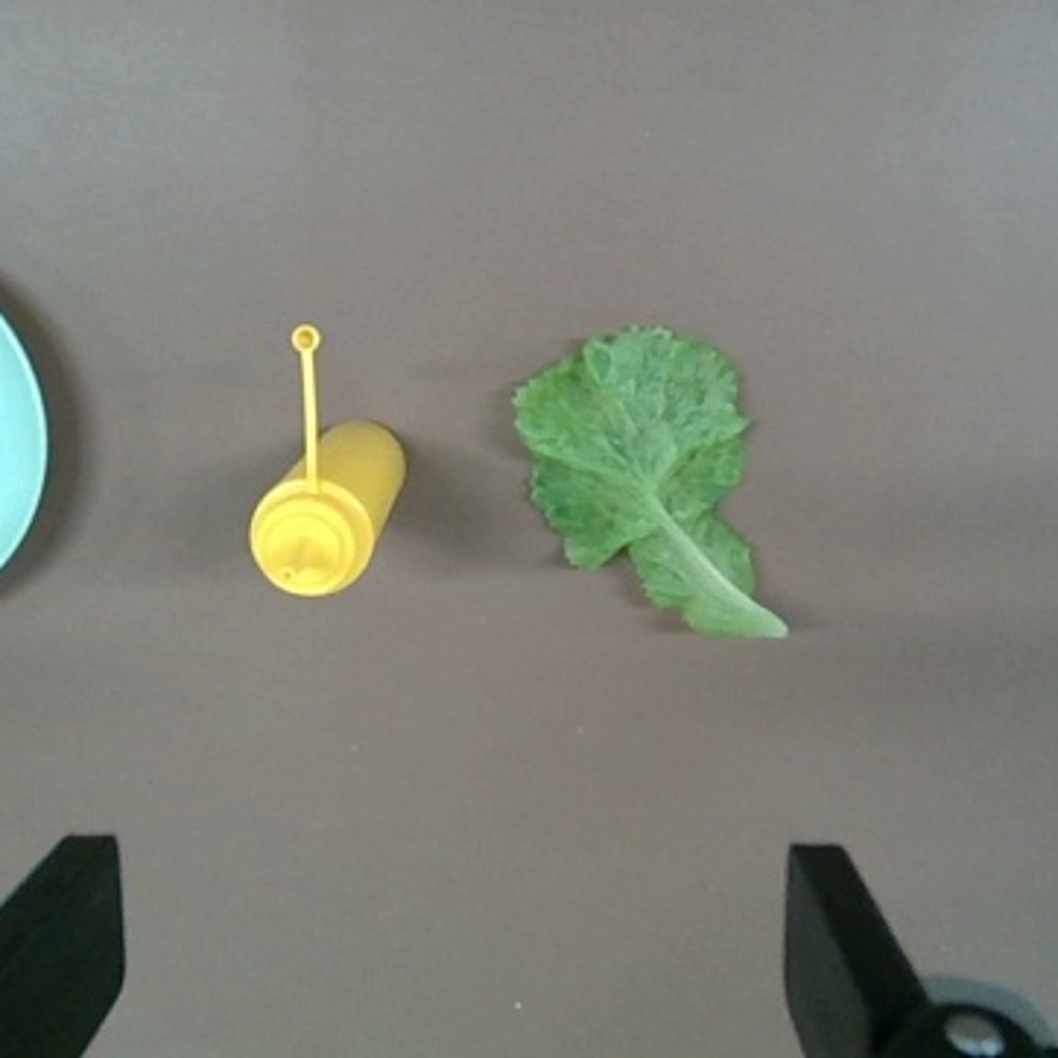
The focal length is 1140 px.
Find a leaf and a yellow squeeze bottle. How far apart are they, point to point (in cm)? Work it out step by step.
Leaf: pixel (632, 425), depth ≈ 55.3 cm
Yellow squeeze bottle: pixel (320, 518), depth ≈ 42.4 cm
Difference in the image plane ≈ 13.3 cm
Depth difference = 55.3 - 42.4 = 12.9 cm
Total distance = √(difference in the image plane² + depth difference²) = √(13.3² + 12.9²) = 18.5 cm
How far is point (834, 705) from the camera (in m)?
0.598
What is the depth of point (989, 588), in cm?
58.5
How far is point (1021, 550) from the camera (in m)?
0.581
